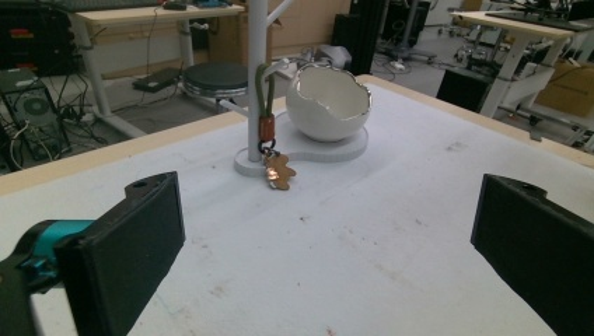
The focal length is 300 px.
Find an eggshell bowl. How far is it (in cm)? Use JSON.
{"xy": [327, 122], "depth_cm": 44.0}
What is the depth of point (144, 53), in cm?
183.7
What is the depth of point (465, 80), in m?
2.09
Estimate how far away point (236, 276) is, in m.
0.29
